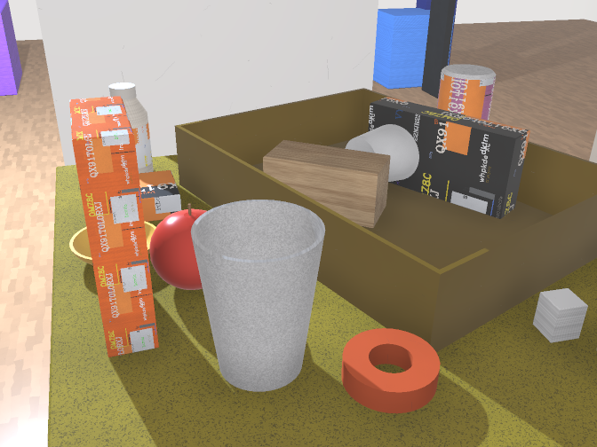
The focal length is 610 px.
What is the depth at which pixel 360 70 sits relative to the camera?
1.250 m

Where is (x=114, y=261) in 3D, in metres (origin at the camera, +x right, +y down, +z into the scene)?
(-0.128, 0.026, 0.424)

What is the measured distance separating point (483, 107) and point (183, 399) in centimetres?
59.6

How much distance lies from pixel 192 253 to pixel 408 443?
8.91 inches

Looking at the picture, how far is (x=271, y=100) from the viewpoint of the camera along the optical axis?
1.218 m

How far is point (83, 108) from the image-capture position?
1.428 ft

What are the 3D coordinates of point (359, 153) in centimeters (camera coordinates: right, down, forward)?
(6.7, -7.6, 66.2)

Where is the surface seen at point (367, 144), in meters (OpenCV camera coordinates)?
(0.078, -0.090, 0.683)

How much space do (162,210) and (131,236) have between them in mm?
237

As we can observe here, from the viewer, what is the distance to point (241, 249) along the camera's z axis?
44.9cm

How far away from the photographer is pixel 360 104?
872 mm

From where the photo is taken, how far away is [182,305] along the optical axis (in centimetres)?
51.9

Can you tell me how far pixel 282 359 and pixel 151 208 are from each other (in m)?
0.295

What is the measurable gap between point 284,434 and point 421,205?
371 mm

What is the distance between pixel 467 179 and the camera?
67.5cm

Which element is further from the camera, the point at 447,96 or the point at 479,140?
the point at 447,96

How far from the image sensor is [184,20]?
1097 mm

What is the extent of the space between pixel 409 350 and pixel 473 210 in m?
0.292

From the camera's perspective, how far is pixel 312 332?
1.603ft
